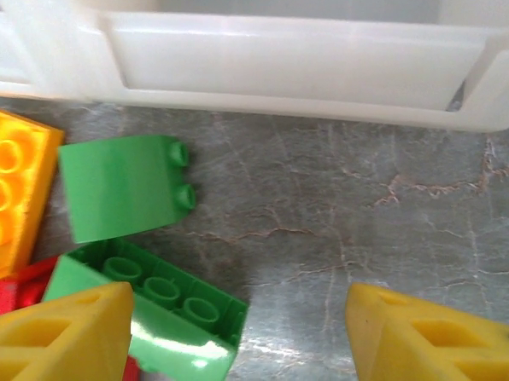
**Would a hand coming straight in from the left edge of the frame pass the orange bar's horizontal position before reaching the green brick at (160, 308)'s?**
Yes

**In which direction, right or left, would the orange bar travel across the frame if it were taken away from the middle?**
Left

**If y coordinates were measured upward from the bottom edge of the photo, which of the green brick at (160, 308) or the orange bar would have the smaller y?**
The green brick

